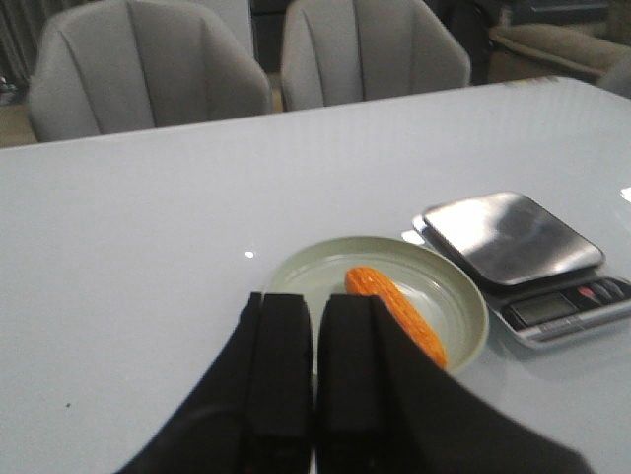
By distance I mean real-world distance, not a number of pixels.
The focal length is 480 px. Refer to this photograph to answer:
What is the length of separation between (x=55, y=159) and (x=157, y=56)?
0.43m

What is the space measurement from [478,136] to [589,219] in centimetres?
27.7

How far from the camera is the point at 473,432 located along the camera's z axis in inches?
2.60

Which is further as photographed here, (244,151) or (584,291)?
(244,151)

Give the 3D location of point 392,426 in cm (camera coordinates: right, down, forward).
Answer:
(1.2, 3.2, 7.5)

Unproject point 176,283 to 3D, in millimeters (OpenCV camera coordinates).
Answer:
(-147, 72, 510)

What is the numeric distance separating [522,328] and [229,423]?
15.34 inches

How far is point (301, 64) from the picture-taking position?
116.2 cm

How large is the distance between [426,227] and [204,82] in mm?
780

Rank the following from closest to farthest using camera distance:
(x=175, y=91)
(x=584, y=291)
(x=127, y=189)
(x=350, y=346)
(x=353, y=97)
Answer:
(x=350, y=346) < (x=584, y=291) < (x=127, y=189) < (x=175, y=91) < (x=353, y=97)

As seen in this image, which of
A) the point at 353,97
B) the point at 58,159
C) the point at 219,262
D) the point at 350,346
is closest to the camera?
the point at 350,346

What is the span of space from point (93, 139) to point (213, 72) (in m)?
0.36

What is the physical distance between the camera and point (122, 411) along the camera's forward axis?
37.9cm

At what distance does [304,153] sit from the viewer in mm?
790

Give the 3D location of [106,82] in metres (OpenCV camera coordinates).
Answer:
(-0.461, -0.292, 1.073)

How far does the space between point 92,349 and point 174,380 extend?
90mm

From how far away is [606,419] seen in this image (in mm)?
362

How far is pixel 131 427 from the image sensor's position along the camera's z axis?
14.44 inches

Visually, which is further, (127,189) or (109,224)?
(127,189)

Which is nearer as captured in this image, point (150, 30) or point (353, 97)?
point (150, 30)

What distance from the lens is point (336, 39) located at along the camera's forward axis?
1230 millimetres

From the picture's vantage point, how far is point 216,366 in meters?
0.09

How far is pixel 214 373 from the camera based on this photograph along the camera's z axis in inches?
3.26
